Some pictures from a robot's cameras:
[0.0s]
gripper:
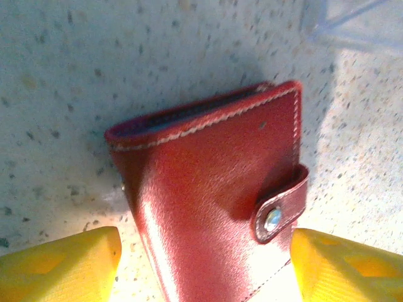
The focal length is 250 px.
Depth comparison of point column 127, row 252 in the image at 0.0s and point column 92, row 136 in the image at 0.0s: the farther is point column 127, row 252 in the image at 0.0s.
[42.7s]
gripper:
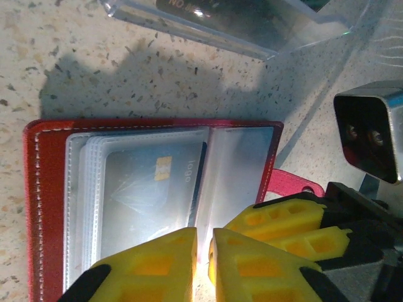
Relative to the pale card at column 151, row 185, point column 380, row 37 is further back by 19.1 centimeters.
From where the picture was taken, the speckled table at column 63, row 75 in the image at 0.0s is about 7.2 centimeters away.
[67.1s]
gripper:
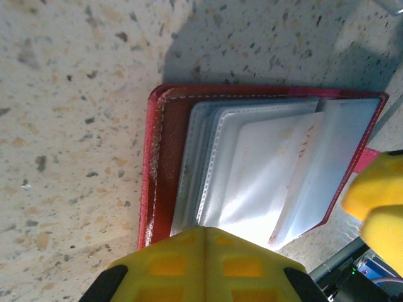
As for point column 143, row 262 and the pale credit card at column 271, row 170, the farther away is the pale credit card at column 271, row 170.
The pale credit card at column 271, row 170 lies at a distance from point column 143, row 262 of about 6.0 centimeters.
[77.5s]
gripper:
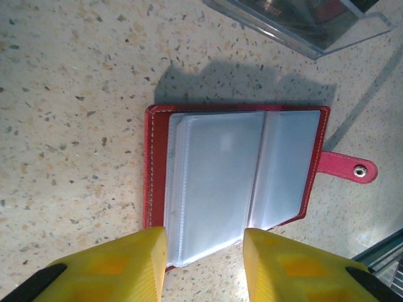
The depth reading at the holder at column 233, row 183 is 15.7 centimeters.
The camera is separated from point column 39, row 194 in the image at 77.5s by 10.5 centimeters.
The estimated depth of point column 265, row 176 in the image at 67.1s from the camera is 9.9 centimeters.
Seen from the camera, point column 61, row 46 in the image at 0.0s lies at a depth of 7.0 centimeters.
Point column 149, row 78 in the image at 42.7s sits 10.2 centimeters from the camera.
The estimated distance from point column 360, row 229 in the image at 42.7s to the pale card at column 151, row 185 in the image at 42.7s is 9.4 centimeters.
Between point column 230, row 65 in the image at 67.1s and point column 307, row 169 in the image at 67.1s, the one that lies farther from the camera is point column 307, row 169 in the image at 67.1s.
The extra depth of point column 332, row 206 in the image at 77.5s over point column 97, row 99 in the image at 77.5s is 17.2 centimeters.
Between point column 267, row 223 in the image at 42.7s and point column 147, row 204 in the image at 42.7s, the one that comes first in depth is point column 147, row 204 in the image at 42.7s.
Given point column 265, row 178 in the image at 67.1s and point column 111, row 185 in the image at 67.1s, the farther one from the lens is point column 265, row 178 in the image at 67.1s.
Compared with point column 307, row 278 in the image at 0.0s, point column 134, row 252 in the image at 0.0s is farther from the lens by 2.7 centimeters.
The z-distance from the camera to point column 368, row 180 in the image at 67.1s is 11.0 centimeters.
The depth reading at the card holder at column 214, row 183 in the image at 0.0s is 8.5 centimeters.
